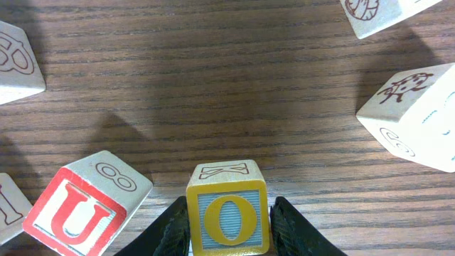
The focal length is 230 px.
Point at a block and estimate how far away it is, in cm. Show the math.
Location: (92, 198)
Edges: (52, 180), (121, 229)
Size in pixels = √((121 - 52)² + (229 - 180)²) = 85 px
Real size ≈ 3.0 cm
Distance from the camera = focal length × real size / size in pixels = 230 × 3.0 / 85 = 8.1 cm
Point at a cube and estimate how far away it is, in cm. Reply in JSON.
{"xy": [405, 116], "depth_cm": 8.3}
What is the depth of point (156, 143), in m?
0.112
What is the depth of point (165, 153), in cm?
11.2
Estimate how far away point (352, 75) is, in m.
0.110
